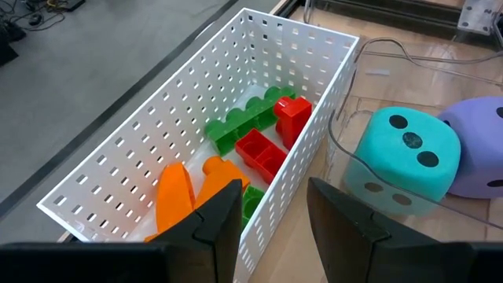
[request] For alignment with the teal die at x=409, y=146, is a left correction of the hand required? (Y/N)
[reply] N
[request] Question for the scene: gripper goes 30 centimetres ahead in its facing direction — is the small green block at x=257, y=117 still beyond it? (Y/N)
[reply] N
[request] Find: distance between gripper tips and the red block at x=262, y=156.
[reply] 17.1 centimetres
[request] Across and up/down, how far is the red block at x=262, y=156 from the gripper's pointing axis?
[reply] 0.1 centimetres left; 5.3 centimetres down
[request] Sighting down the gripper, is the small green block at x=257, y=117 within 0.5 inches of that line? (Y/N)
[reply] N
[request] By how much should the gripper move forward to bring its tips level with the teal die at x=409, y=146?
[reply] 11.7 centimetres
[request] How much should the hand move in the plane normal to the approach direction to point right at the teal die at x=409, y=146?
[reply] 13.0 centimetres right; 2.4 centimetres down
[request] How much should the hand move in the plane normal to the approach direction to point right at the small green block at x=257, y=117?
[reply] 0.6 centimetres left; 2.4 centimetres down
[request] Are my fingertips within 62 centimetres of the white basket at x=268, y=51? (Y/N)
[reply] Y
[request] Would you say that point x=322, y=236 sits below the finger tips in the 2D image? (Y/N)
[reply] Y
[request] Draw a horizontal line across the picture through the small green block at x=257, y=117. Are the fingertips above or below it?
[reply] below
